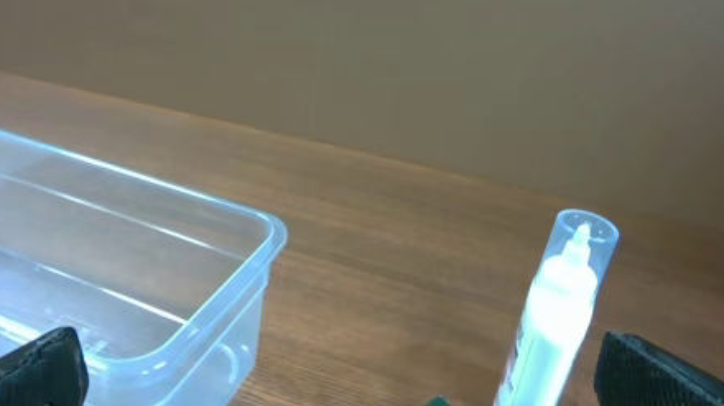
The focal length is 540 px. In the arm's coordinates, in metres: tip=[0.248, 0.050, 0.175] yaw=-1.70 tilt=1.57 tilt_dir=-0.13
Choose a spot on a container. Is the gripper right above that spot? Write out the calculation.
Container: at (7, 239)
Spot straight below the gripper: below the image
Gap right in the image ≈ -0.243 m
Gap up in the image ≈ 0.263 m
Image right, in the arm's axes = (cos(yaw), sin(yaw)) = (cos(-1.70), sin(-1.70)) = (-0.129, -0.992)
Image up, in the arm's axes = (-sin(yaw), cos(yaw)) = (0.992, -0.129)
Move = gap right × image right + gap up × image up = -0.243 × (-0.129, -0.992) + 0.263 × (0.992, -0.129) = (0.292, 0.207) m
New position = tip + move = (0.248, 0.050) + (0.292, 0.207) = (0.540, 0.257) m
Length of the move = √(0.292² + 0.207²) = 0.358 m
Lined up (within 0.02 m)? 0.358 ≥ 0.02, so no
